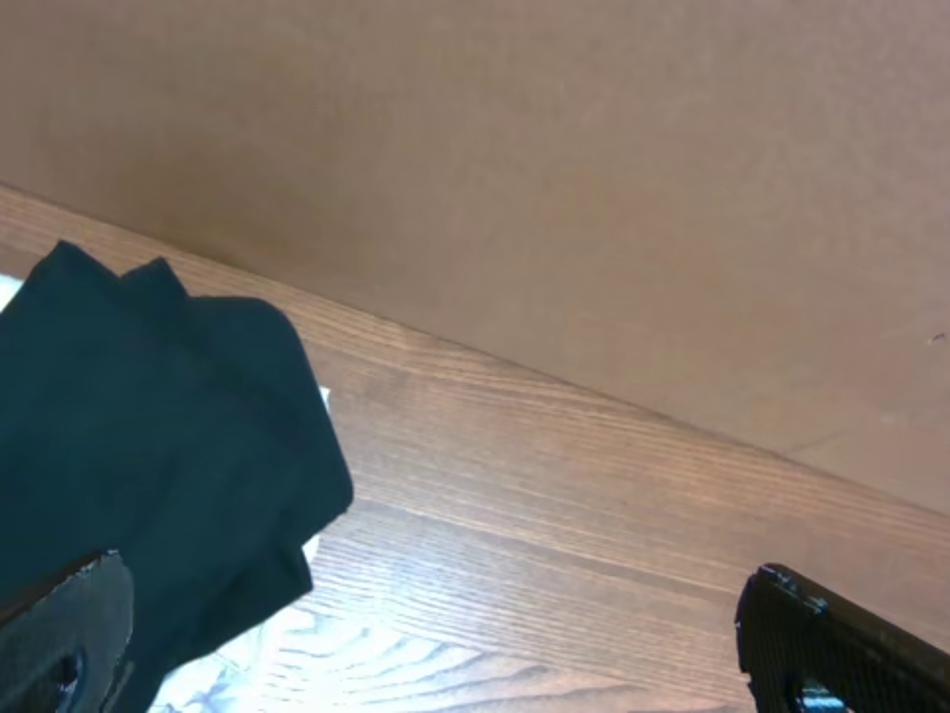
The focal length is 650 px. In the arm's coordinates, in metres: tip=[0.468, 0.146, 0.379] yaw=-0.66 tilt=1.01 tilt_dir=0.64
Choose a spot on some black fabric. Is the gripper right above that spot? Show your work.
Black fabric: at (105, 422)
Going straight down, the gripper lands at: (208, 674)
Gap right in the picture ≈ -0.073 m
Gap up in the picture ≈ 0.094 m
Picture right, in the arm's axes = (cos(yaw), sin(yaw)) = (cos(-0.66), sin(-0.66)) = (0.790, -0.613)
Picture up, in the arm's axes = (-sin(yaw), cos(yaw)) = (0.613, 0.790)
Move = gap right × picture right + gap up × picture up = -0.073 × (0.790, -0.613) + 0.094 × (0.613, 0.790) = (0.000, 0.119) m
Goal = tip + move = (0.468, 0.146) + (0.000, 0.119) = (0.468, 0.265) m
Length of the move = √(0.000² + 0.119²) = 0.119 m
Lined up (within 0.02 m)? 0.119 ≥ 0.02, so no
